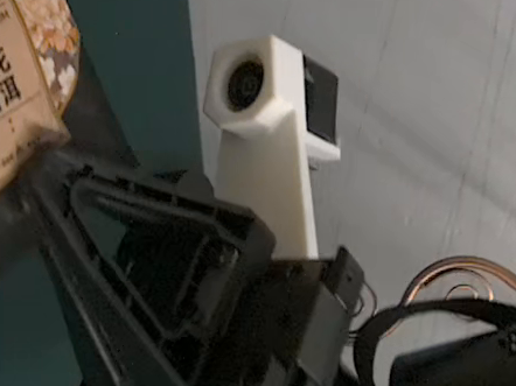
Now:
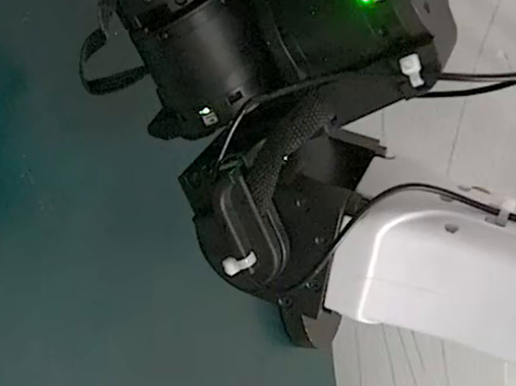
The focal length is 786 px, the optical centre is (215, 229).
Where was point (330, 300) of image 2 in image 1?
moved
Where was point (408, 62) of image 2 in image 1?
moved
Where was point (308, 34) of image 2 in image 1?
moved
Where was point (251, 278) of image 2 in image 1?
moved
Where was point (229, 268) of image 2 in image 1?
moved
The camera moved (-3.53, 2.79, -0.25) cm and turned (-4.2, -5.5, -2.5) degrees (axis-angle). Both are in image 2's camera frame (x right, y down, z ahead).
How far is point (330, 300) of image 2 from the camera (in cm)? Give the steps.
In image 1: it moved, so can't triangulate
Estimated depth ~ 32.0 cm
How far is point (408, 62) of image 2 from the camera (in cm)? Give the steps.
In image 1: it moved, so can't triangulate
Estimated depth ~ 27.8 cm
